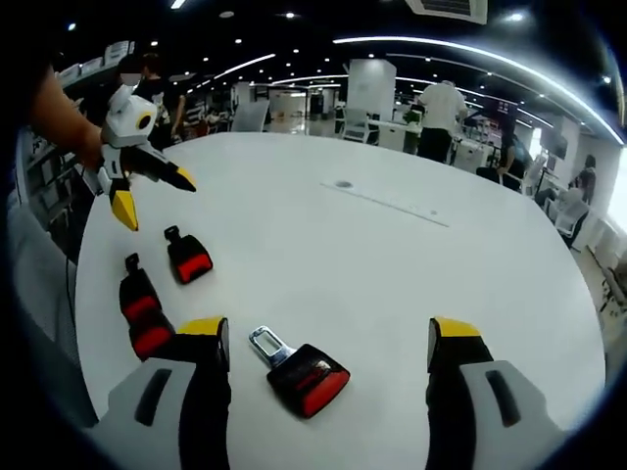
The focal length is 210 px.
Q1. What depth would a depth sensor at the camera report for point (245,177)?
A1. It's 568 mm away.

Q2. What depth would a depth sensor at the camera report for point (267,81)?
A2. It's 5419 mm away.

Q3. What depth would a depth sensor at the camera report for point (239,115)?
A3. It's 1509 mm away.

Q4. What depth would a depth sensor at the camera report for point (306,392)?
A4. It's 117 mm away.

